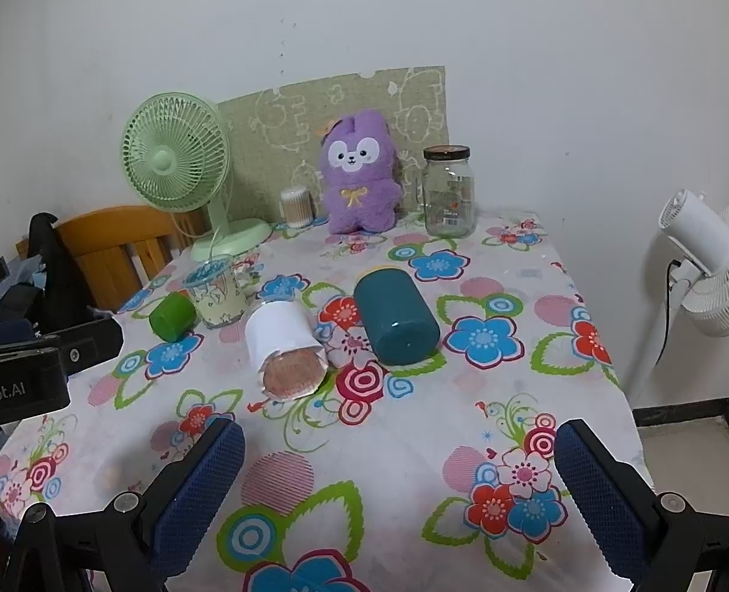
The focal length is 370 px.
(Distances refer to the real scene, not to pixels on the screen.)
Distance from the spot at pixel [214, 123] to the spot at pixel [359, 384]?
approx. 46.8 cm
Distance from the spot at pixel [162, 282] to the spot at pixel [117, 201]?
approx. 43.2 cm
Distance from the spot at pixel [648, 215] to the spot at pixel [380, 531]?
approx. 77.7 cm
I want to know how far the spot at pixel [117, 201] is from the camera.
approx. 82.6 cm
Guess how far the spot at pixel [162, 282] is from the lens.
approx. 61.7 cm
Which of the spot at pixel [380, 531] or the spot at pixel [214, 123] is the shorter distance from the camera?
the spot at pixel [380, 531]
